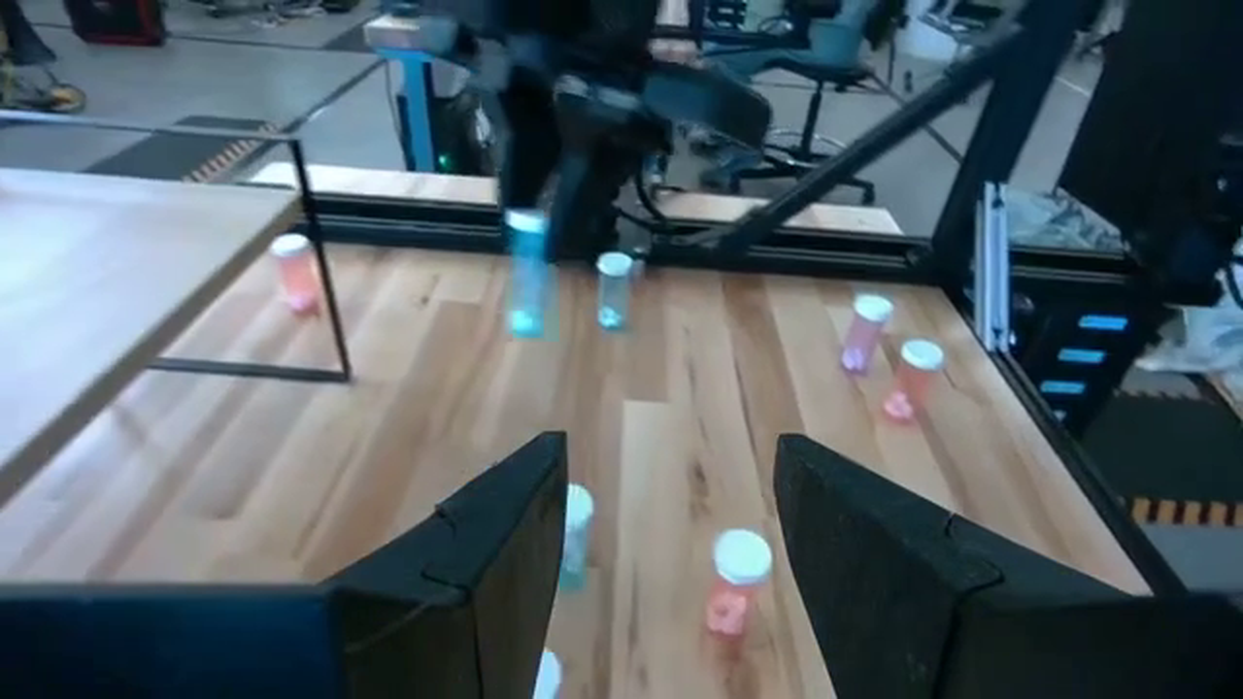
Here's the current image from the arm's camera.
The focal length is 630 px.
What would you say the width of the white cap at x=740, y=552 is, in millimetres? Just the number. 27
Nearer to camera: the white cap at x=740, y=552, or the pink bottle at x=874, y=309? white cap
